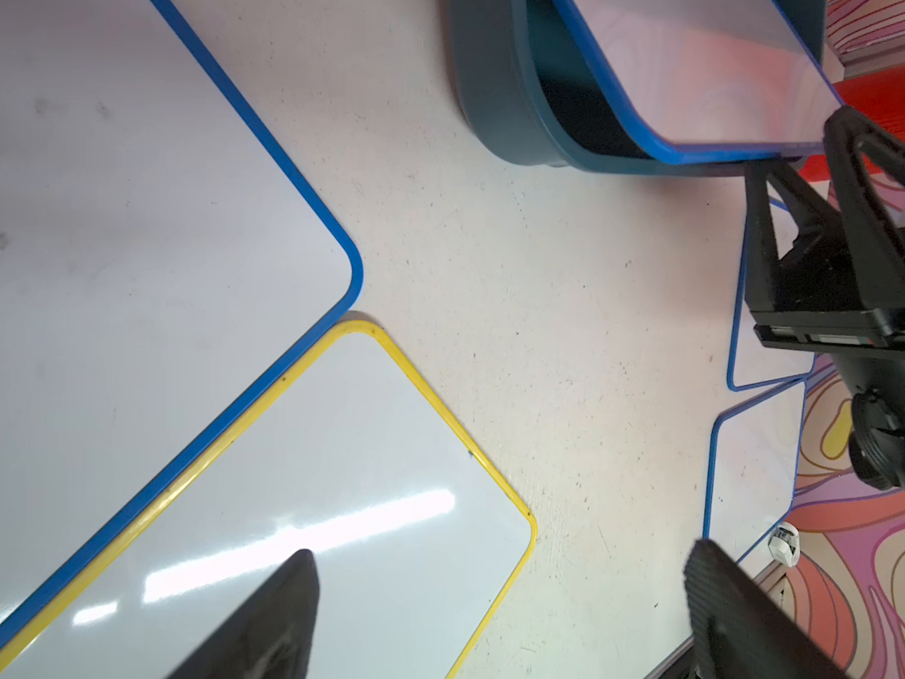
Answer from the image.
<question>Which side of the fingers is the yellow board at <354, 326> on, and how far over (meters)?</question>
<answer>0.07 to the left</answer>
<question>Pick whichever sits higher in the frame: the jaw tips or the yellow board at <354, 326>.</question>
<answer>the yellow board at <354, 326></answer>
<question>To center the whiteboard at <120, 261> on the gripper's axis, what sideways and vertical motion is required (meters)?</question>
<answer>0.13 to the left and 0.04 up</answer>
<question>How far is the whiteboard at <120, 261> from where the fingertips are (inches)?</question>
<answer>6</answer>
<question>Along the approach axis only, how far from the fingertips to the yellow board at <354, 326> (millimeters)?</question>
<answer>126</answer>
